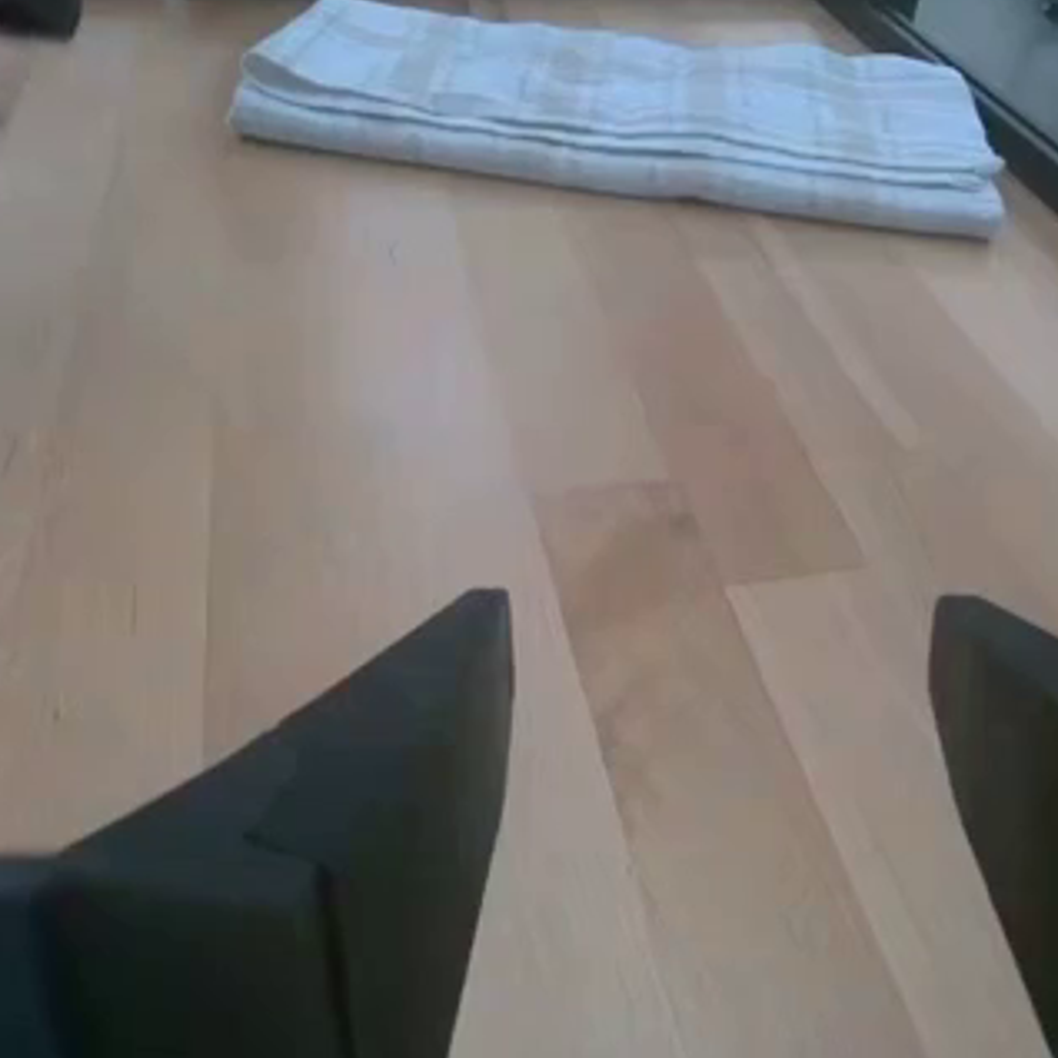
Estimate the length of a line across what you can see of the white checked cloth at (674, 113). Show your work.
True span ≈ 35.0 cm
Edge pixels: (244, 59), (993, 154)
Apparent span = √((993 - 244)² + (154 - 59)²) = 755 px
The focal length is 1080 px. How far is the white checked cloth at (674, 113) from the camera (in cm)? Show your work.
Distance = focal length · true span / apparent span = 1080 · 35.0 / 755 = 50.1 cm
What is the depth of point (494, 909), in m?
0.227
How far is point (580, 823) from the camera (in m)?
0.245
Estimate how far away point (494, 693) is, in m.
0.097
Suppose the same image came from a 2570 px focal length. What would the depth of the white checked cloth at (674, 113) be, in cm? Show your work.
Distance = focal length · true span / apparent span = 2570 · 35.0 / 755 = 119.1 cm
